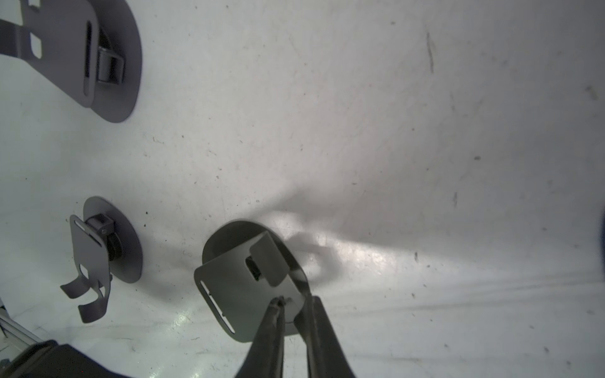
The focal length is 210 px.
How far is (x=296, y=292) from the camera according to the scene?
0.109 m

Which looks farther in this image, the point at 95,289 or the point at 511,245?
the point at 95,289

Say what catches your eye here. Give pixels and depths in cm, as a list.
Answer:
- phone stand (236, 288): 12.7 cm

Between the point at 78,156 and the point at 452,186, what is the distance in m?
0.280

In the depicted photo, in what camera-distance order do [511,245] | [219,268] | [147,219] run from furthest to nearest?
[147,219], [219,268], [511,245]

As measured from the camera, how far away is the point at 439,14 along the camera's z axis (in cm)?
8.0

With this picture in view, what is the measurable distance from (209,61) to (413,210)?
0.426 ft

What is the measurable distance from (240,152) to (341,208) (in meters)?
0.065

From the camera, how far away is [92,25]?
4.75 inches

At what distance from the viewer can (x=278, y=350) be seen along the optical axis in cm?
7.2

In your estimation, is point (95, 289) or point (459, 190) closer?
point (459, 190)

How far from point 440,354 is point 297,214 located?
10.6 centimetres

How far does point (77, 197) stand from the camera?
208 millimetres

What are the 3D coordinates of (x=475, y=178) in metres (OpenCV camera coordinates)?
(0.077, -0.004, 0.089)

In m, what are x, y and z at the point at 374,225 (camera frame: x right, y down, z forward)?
(0.042, 0.018, 0.110)

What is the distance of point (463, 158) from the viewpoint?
8.9 cm

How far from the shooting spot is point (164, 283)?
193 mm

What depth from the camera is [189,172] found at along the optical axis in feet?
0.474
